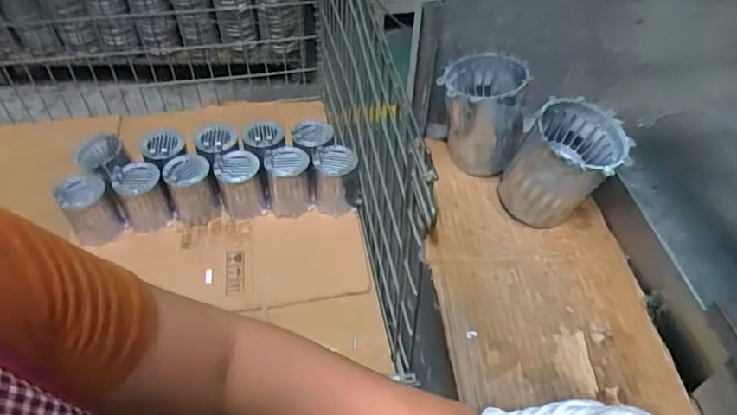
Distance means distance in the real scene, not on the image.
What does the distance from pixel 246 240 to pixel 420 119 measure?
52.2 centimetres

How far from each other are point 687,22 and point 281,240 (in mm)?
889

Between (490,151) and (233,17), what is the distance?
1.372 m

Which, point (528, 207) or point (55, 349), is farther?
point (528, 207)

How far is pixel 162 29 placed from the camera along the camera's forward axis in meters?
1.816

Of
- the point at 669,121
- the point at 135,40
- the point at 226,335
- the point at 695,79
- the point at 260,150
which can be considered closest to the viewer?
the point at 226,335

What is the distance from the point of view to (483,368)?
48.4 centimetres

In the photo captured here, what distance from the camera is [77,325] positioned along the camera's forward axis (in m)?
0.289

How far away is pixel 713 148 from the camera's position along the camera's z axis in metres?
0.603

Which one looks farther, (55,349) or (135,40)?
(135,40)

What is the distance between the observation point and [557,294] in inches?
21.59

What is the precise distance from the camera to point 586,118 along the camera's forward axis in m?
0.573

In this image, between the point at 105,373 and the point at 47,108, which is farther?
the point at 47,108

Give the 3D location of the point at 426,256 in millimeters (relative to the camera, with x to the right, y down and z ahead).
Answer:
(61, 51, 569)

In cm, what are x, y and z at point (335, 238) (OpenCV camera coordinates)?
(-7.3, 6.7, 119.0)

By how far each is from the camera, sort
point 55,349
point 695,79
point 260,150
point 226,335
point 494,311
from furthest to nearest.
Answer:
point 260,150 → point 695,79 → point 494,311 → point 226,335 → point 55,349

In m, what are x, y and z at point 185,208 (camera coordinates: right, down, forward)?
(-0.357, 0.003, 1.062)

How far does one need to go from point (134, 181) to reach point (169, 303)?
0.704 meters

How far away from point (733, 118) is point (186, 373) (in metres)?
0.642

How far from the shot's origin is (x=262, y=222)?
1.231 meters

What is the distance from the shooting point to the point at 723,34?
664 mm

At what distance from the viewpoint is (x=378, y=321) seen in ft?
3.305

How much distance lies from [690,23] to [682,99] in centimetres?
13.8
